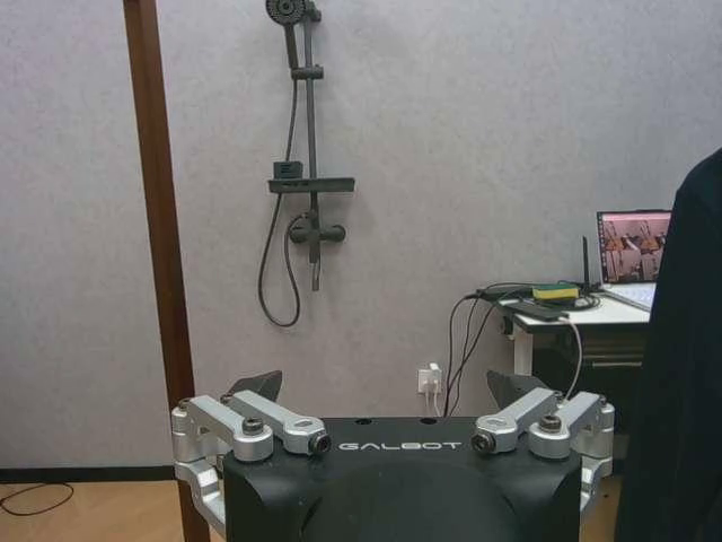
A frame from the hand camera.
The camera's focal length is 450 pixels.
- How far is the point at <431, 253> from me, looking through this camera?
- 1.58 m
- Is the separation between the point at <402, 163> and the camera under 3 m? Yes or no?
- yes
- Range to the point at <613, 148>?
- 1.51 m
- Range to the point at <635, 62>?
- 1.46 m
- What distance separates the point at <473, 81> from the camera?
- 1.49 m
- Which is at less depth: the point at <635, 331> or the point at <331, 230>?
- the point at <635, 331>
